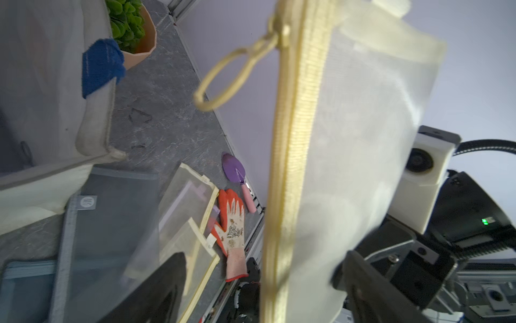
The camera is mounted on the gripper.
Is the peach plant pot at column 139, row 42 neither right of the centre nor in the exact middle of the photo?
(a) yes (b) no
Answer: (a) yes
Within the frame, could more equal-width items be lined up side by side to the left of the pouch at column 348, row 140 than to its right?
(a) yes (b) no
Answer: (a) yes
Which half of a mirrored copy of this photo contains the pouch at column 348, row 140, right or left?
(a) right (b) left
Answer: (b) left
